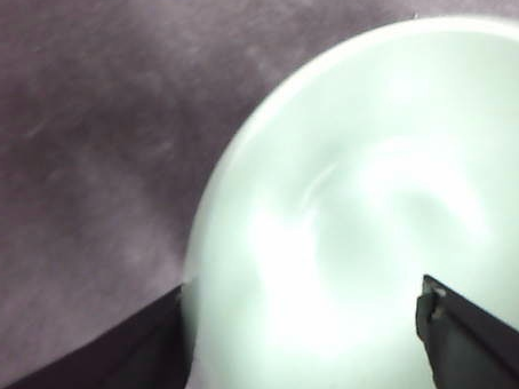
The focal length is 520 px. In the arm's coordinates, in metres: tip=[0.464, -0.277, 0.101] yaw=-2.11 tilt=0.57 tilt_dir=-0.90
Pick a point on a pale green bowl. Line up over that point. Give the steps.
Pale green bowl: at (478, 153)
Spot straight below the gripper: (277, 290)
Gap right in the image ≈ 0.075 m
Gap up in the image ≈ 0.051 m
Image right, in the arm's axes = (cos(yaw), sin(yaw)) = (cos(-2.11), sin(-2.11)) = (-0.513, -0.858)
Image up, in the arm's axes = (-sin(yaw), cos(yaw)) = (0.858, -0.513)
Move = gap right × image right + gap up × image up = 0.075 × (-0.513, -0.858) + 0.051 × (0.858, -0.513) = (0.005, -0.091) m
Goal = tip + move = (0.464, -0.277) + (0.005, -0.091) = (0.469, -0.368) m
Length of the move = √(0.005² + (-0.091)²) = 0.091 m
Lined up to begin with (within 0.02 m)? 0.091 ≥ 0.02, so no
